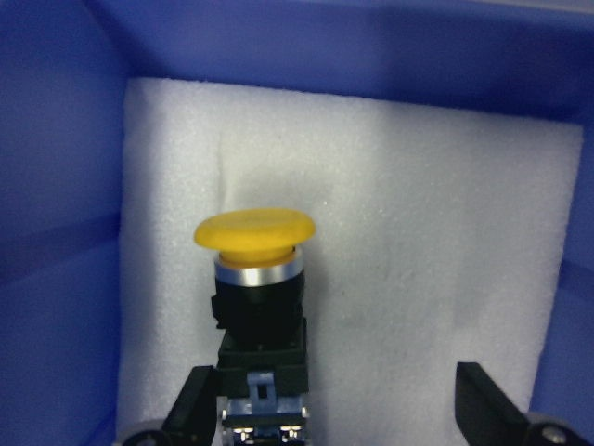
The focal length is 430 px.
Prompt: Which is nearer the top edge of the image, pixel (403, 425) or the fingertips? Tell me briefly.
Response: The fingertips are nearer the top of the image than pixel (403, 425).

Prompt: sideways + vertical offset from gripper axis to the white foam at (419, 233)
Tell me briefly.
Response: Shift 33 millimeters right and 53 millimeters up.

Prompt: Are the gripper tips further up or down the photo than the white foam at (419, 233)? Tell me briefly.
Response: The gripper tips are further down in the photo.

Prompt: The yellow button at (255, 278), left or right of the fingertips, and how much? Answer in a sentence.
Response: Centering the tool tip on the yellow button at (255, 278) calls for a sideways translation of 26 millimeters left.

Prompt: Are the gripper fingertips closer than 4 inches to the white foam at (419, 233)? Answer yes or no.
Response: yes

